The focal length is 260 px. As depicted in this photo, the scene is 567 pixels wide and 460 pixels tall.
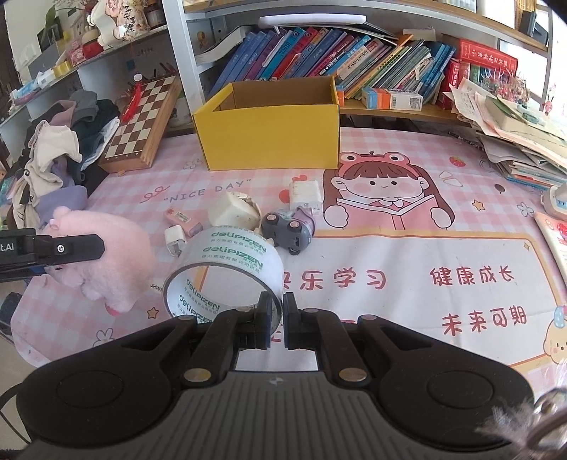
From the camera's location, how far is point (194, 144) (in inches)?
22.79

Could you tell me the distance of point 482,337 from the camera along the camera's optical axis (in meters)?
0.207

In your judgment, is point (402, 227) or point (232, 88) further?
point (232, 88)

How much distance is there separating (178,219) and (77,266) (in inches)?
8.45

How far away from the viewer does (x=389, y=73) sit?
51.4 centimetres

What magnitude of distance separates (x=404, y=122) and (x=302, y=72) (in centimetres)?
30.3

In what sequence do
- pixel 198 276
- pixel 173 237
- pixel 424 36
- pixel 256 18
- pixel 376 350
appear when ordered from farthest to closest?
pixel 256 18
pixel 424 36
pixel 173 237
pixel 198 276
pixel 376 350

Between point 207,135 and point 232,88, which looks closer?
point 207,135

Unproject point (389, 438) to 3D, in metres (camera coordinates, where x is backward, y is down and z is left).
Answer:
(-0.035, 0.038, -0.021)

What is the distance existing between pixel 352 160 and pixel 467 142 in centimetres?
33.9

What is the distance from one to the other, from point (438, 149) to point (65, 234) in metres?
0.625

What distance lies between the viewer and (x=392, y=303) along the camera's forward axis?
0.258 metres

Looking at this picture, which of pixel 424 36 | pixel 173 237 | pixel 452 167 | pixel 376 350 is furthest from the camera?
pixel 424 36

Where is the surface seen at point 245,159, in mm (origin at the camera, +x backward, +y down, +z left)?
(-451, -135, 52)

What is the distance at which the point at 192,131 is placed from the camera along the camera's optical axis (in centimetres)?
70.4

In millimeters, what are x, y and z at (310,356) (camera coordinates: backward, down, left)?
(-233, 115, -34)

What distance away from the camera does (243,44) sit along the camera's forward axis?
524 millimetres

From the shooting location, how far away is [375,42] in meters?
0.473

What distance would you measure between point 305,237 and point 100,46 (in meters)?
0.796

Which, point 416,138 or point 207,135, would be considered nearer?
point 207,135

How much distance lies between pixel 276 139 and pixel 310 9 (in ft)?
1.683

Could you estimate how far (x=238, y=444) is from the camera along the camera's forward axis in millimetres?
36

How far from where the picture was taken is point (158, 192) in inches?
18.01
